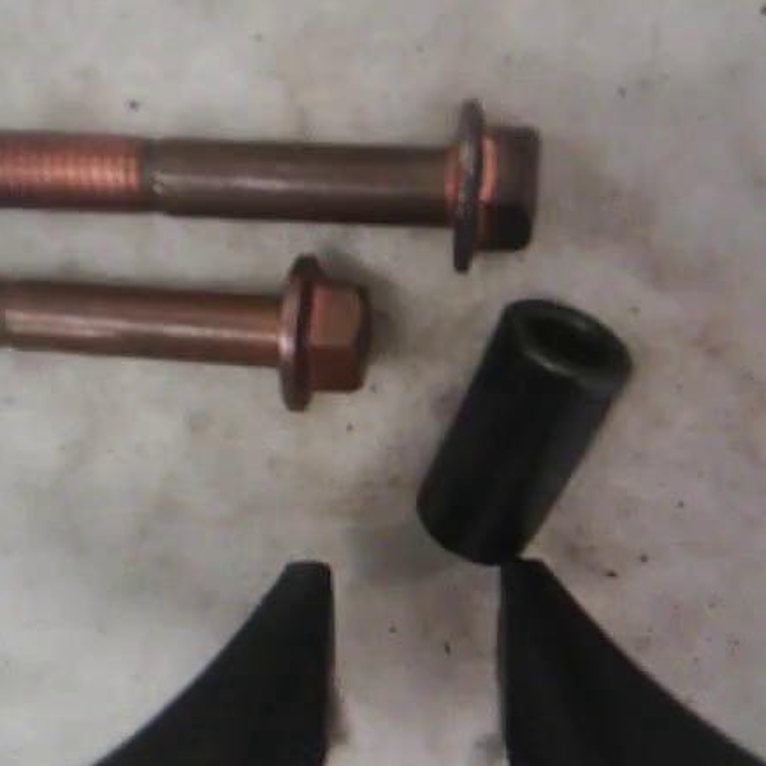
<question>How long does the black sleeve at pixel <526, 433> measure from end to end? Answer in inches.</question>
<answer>1.6</answer>
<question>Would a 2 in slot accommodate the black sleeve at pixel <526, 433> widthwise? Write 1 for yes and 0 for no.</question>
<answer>1</answer>
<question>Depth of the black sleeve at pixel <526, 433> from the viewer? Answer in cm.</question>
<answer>11.9</answer>
